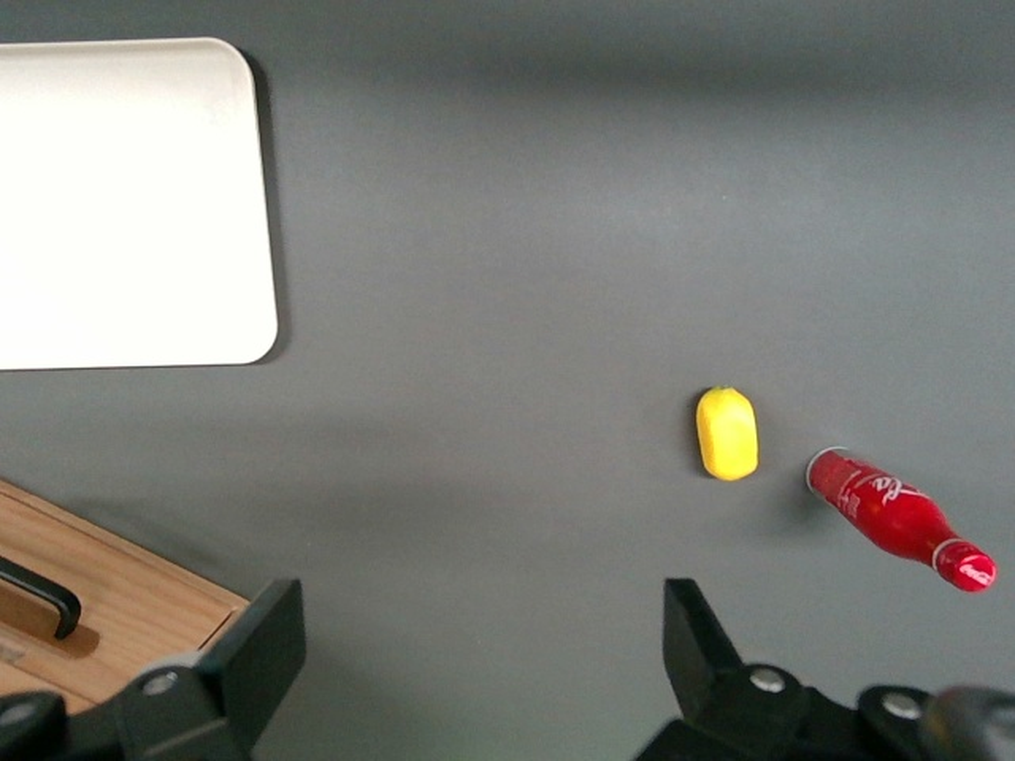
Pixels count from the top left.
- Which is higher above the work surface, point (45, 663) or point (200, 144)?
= point (45, 663)
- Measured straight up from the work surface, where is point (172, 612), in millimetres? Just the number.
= 46
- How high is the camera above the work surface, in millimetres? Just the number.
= 533
